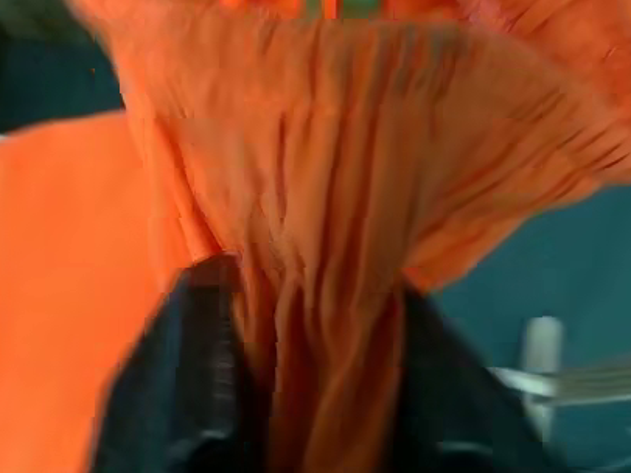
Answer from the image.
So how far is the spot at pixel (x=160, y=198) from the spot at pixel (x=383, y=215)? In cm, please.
4.3 cm

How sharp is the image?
Quite blurry and soft

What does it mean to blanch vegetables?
Boil them briefly, then cool in ice water

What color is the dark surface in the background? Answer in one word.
Teal

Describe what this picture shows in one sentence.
A close-up of bunched orange fabric held between dark gripper fingers, with more orange material and a dark teal surface behind it.

